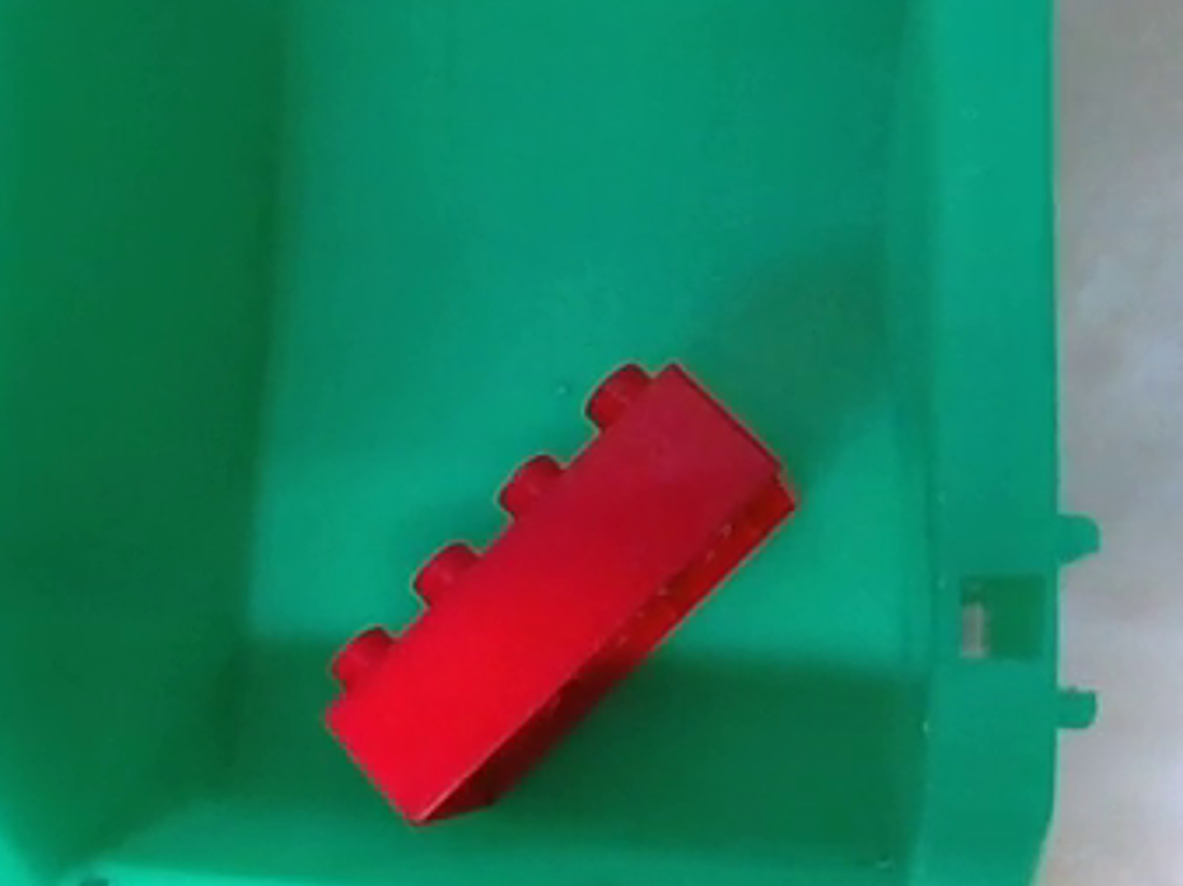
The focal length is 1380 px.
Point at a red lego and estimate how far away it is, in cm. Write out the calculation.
Location: (624, 534)
Endpoints: (369, 774), (731, 413)
Size in pixels = sqrt((731 - 369)^2 + (774 - 413)^2) = 511 px
True size: about 6.3 cm
Depth = focal length * true size / size in pixels = 1380 * 6.3 / 511 = 17.0 cm
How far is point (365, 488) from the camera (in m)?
0.212
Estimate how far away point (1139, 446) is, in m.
0.181
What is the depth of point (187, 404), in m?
0.196
